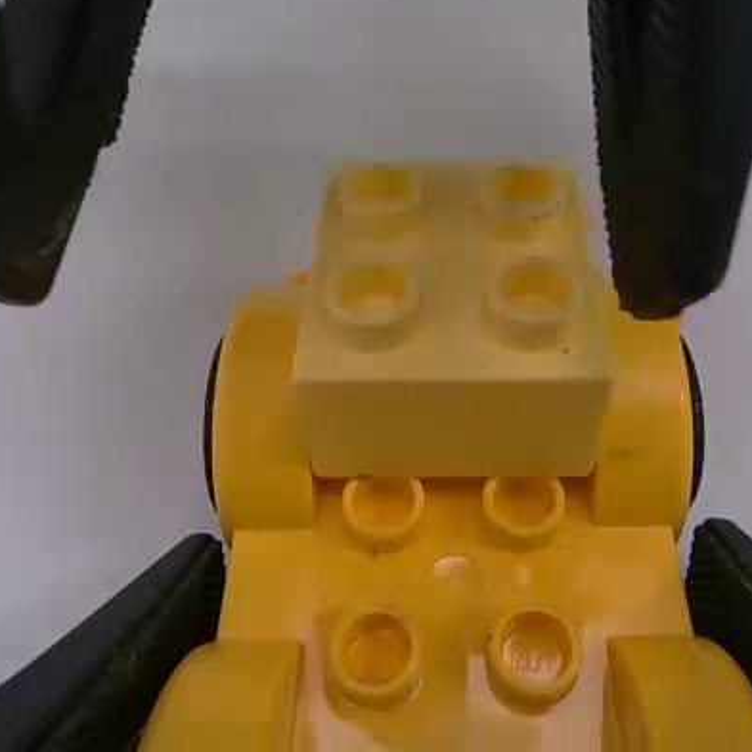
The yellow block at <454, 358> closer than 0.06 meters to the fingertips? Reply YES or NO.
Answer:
YES
